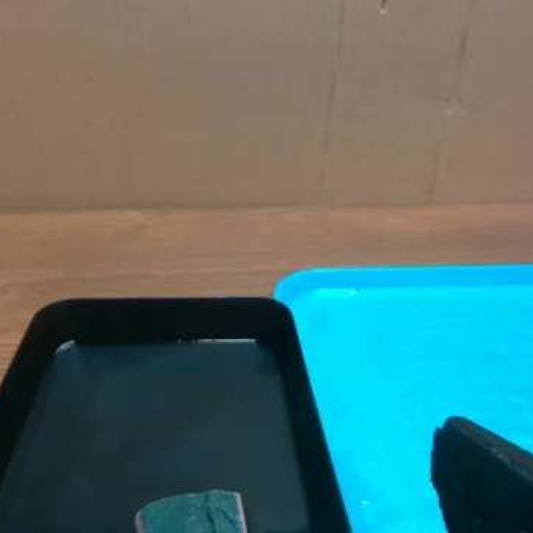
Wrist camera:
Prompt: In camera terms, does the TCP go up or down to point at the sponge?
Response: Down.

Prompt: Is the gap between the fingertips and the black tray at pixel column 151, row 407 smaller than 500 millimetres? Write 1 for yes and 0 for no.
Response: 1

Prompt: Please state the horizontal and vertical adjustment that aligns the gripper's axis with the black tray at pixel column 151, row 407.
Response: 32 millimetres left, then 150 millimetres down.

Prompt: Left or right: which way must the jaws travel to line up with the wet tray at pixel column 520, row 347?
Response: Right.

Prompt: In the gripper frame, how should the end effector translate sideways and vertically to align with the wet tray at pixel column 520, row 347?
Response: 245 millimetres right, then 144 millimetres down.

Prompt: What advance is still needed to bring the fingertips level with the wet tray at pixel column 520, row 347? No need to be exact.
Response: 232 millimetres.

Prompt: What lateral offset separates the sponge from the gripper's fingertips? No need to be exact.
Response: 4 millimetres right.

